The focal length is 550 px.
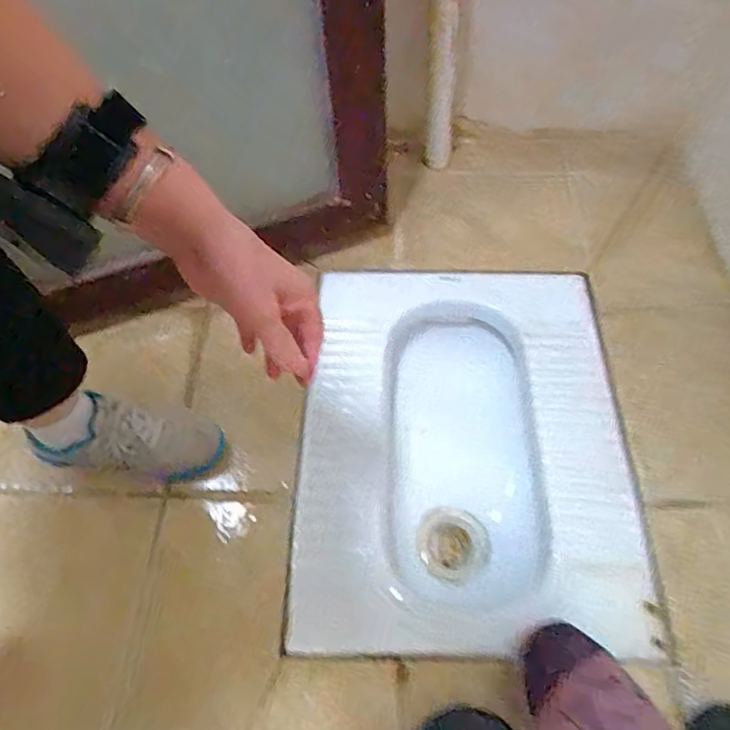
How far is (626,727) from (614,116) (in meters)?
0.855

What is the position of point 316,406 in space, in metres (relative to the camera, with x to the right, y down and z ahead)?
(-0.066, 0.057, 0.750)

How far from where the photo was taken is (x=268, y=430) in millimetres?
734

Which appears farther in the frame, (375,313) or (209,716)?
(375,313)

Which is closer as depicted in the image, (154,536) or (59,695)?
(59,695)

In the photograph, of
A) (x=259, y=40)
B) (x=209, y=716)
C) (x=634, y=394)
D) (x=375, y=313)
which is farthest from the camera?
(x=375, y=313)

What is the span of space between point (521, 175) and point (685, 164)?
9.90 inches

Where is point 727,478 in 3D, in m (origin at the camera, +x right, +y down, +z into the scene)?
(0.435, 0.136, 0.660)

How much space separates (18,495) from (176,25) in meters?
0.625

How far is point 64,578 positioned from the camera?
0.657 metres

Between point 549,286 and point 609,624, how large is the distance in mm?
464

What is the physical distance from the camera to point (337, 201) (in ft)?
2.773

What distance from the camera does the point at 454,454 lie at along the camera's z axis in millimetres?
832

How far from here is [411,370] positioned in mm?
843

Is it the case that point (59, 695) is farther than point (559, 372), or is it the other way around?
point (559, 372)

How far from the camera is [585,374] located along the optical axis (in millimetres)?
763

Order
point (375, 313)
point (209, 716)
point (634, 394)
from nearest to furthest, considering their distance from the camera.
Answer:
point (209, 716), point (634, 394), point (375, 313)

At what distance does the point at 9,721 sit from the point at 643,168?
1137mm

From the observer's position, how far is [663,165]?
2.913ft

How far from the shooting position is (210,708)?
584mm

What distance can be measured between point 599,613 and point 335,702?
30.7 cm

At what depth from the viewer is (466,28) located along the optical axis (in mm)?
914

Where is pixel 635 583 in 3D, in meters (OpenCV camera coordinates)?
(0.308, 0.248, 0.624)
